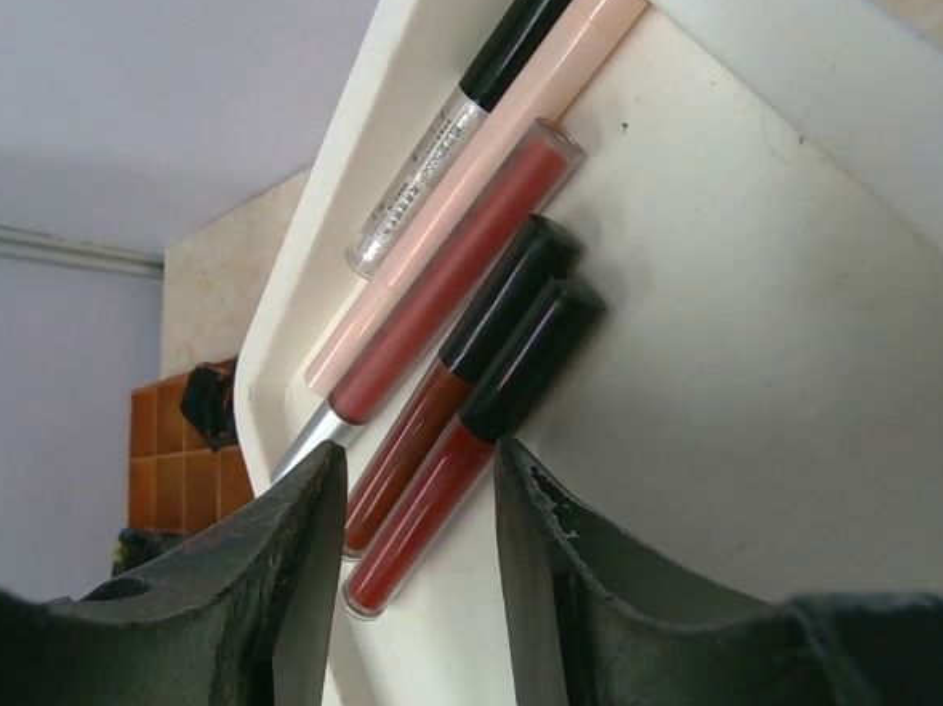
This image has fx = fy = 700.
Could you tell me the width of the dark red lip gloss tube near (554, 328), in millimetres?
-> 11 millimetres
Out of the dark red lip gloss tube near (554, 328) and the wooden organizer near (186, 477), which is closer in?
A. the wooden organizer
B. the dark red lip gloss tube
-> B
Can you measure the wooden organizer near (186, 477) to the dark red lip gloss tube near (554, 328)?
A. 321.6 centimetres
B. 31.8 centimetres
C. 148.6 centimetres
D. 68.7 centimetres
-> D
